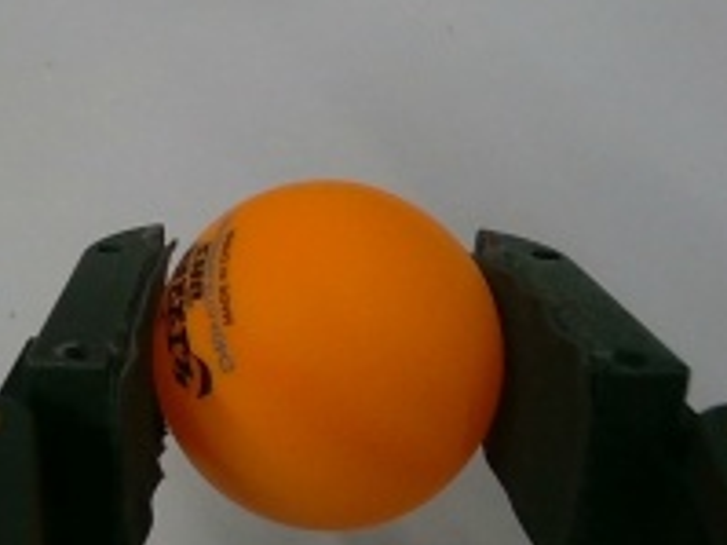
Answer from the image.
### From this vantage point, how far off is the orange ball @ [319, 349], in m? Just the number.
0.070

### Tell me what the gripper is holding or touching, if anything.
The gripper is holding an orange ball.

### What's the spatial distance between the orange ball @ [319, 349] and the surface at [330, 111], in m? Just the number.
0.130

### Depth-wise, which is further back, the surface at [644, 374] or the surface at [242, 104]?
surface at [242, 104]

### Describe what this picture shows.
An orange ball with dark printed lettering sits between two dark gripper jaws against a plain grey-white background.

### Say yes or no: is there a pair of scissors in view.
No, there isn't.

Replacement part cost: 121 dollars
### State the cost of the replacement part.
The replacement part costs 121 dollars.

